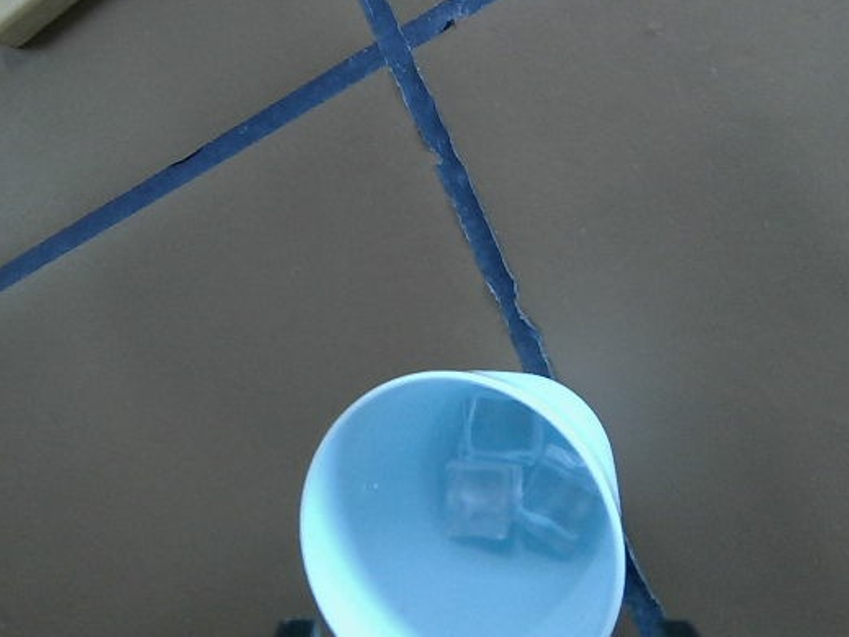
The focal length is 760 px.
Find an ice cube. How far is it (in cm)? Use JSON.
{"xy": [485, 490], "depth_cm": 23.7}
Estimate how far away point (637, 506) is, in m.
0.238
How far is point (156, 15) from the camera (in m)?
0.308
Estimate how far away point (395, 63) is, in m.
0.272
